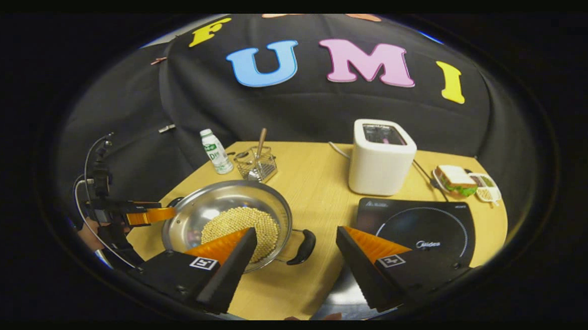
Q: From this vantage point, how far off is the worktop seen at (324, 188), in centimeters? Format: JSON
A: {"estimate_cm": 37.6}
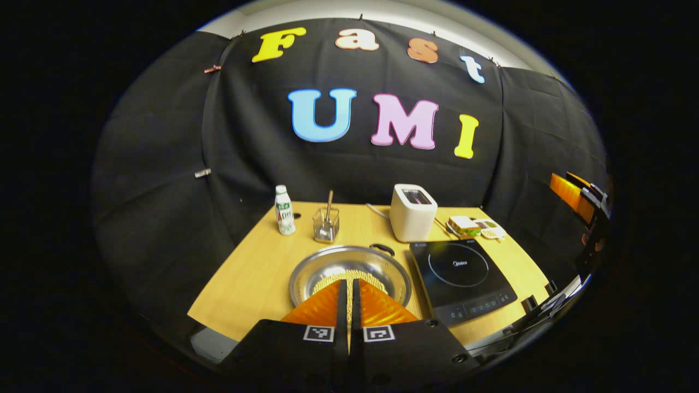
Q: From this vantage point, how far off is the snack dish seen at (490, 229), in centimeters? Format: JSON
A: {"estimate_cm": 60.5}
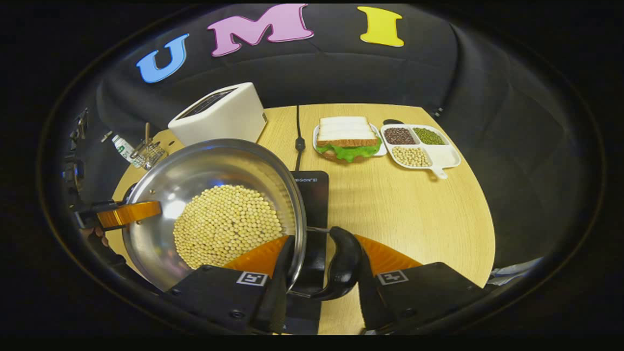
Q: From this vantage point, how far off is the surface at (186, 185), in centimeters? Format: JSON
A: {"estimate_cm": 19.2}
